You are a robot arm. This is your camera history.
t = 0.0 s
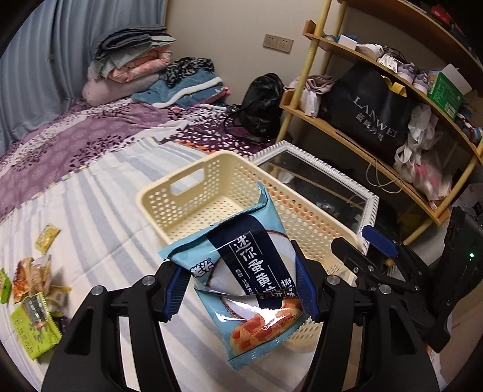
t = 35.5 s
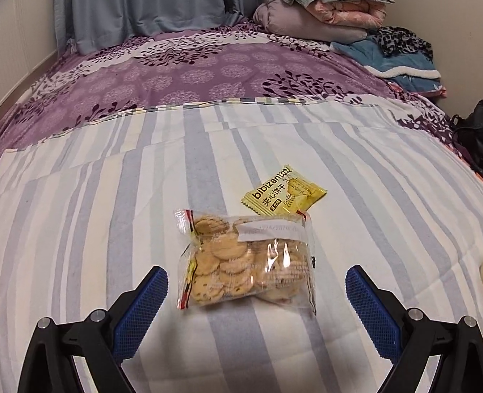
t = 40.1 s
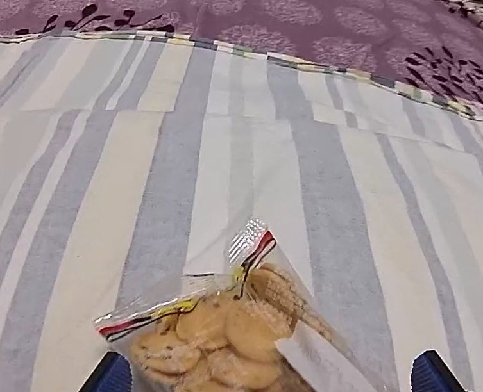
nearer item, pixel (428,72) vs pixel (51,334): Pixel (51,334).
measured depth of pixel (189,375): 11.5 cm.
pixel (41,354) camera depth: 13.4 cm.
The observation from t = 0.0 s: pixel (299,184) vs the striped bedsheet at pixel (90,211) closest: The striped bedsheet at pixel (90,211).
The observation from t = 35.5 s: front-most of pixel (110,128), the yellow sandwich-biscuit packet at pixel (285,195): The yellow sandwich-biscuit packet at pixel (285,195).
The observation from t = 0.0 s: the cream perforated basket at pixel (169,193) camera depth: 26.9 cm.
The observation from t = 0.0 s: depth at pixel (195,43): 98.8 cm.
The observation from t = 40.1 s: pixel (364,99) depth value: 41.5 cm.
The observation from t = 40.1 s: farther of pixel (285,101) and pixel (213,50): Pixel (213,50).
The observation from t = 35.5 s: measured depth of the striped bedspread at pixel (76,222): 19.5 cm.
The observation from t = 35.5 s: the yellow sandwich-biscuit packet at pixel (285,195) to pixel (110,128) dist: 39.8 cm.
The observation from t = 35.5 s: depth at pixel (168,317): 14.1 cm.
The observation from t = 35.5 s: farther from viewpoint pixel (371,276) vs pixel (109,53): Pixel (109,53).
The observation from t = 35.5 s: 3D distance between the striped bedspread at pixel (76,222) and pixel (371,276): 30.1 cm.
